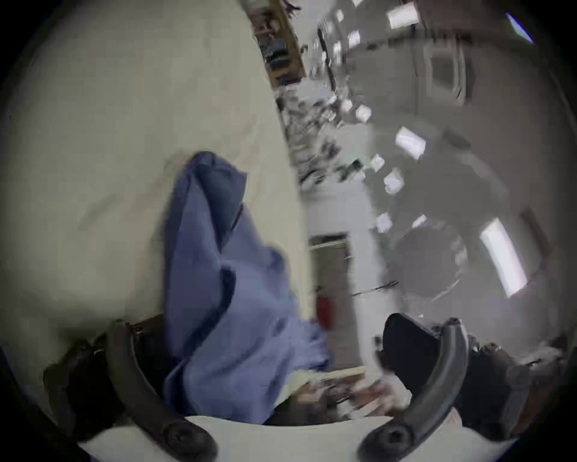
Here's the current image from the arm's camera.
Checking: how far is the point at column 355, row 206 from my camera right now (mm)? 3424 mm.
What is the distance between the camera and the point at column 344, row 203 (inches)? 138 in.
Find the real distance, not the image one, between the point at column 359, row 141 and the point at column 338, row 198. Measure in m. 3.32 m.
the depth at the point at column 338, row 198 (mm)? 3609 mm.
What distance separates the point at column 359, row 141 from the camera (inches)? 206 in.
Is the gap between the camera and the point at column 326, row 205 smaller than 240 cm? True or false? False.
